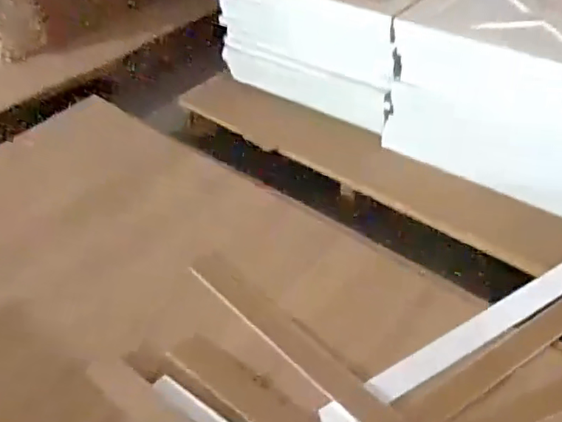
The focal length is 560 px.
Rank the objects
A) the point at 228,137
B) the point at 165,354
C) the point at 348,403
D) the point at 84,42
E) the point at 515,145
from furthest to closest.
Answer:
the point at 84,42
the point at 228,137
the point at 515,145
the point at 165,354
the point at 348,403

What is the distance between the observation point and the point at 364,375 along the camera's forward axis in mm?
753

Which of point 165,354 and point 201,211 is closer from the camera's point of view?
point 165,354

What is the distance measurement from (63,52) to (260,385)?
1000mm

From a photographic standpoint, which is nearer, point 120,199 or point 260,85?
point 120,199

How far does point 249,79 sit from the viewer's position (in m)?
1.338

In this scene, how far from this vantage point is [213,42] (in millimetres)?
1405

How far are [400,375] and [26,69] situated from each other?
1.238 metres

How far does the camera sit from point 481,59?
3.031ft

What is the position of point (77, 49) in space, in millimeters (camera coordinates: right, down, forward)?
(-465, -377, 1438)

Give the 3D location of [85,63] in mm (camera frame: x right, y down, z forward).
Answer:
(-446, -344, 1426)

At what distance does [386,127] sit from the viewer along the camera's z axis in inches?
42.12

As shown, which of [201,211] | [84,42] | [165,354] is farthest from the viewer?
[84,42]

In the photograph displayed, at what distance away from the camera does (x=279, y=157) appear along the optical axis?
1.218 meters

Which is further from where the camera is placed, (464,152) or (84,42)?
(84,42)

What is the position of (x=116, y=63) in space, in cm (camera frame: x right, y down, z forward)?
(-37.4, -34.4, 141.1)

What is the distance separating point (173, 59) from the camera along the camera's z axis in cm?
141.9

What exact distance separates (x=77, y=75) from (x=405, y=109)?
2.641ft

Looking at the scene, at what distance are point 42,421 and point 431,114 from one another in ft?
2.497

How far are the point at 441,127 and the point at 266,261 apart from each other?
1.319 ft

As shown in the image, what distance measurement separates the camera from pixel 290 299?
3.040 feet

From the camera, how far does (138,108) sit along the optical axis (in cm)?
147.2

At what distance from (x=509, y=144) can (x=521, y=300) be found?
329mm
